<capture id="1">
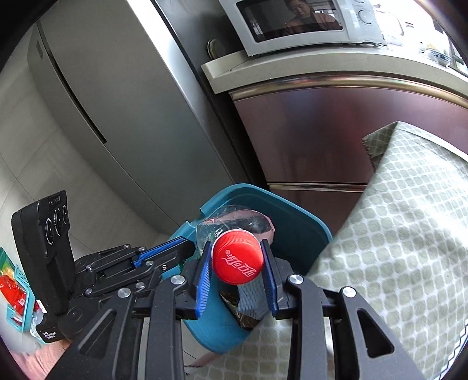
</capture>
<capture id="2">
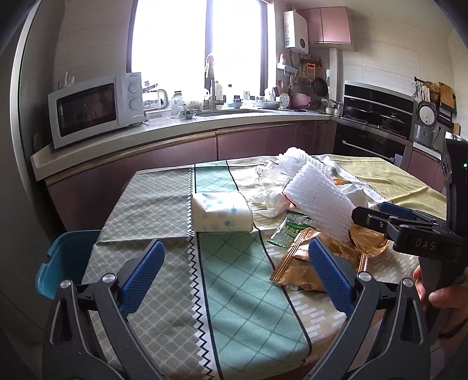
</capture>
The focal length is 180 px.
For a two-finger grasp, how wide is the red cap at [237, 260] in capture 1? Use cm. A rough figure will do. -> 3 cm.
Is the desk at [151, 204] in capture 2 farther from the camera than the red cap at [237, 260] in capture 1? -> Yes.
